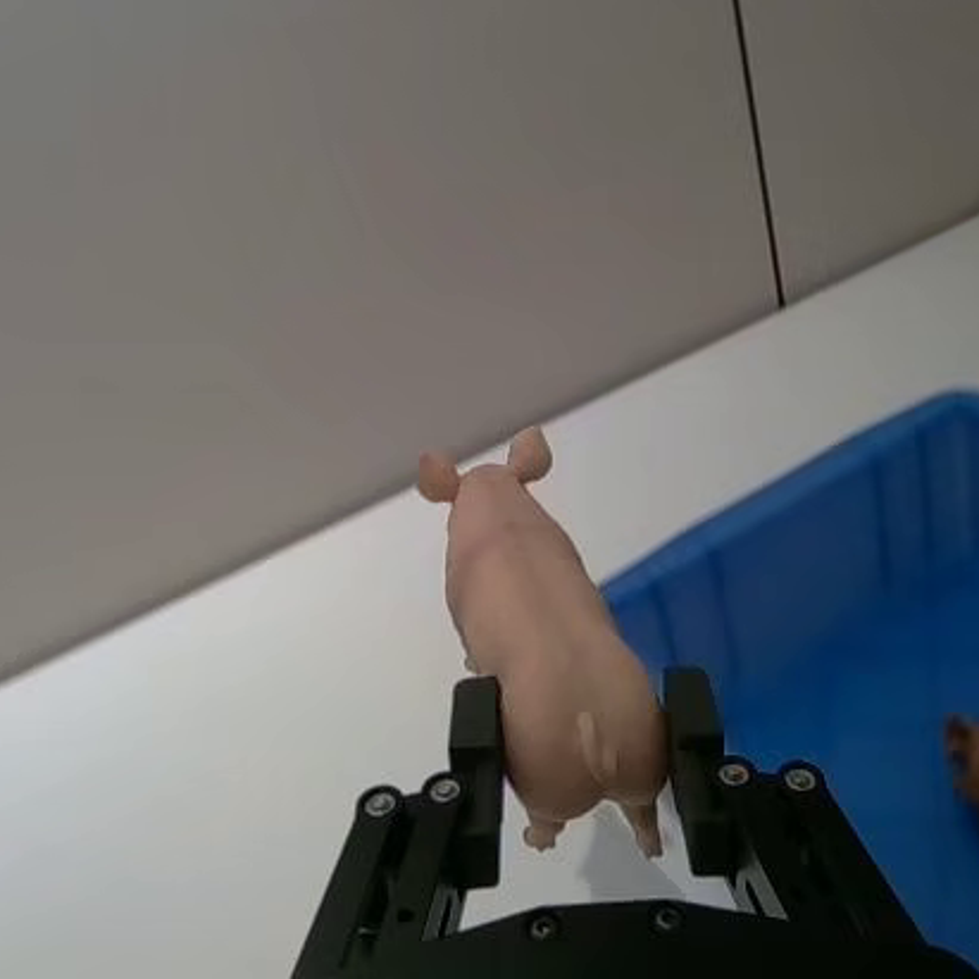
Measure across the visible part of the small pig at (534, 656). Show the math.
Actual size ≈ 2.6 cm
Edge pixels: (485, 673), (616, 630)
Apparent size = √((616 − 485)² + (673 − 630)²) = 138 px
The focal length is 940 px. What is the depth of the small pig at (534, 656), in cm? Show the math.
Distance from the camera = focal length × actual size / apparent size = 940 × 2.6 / 138 = 17.7 cm
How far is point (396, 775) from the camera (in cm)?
34.4
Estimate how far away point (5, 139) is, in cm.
39.1
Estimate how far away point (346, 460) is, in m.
0.50
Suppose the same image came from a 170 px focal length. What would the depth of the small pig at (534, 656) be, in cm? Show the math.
Distance from the camera = focal length × actual size / apparent size = 170 × 2.6 / 138 = 3.2 cm
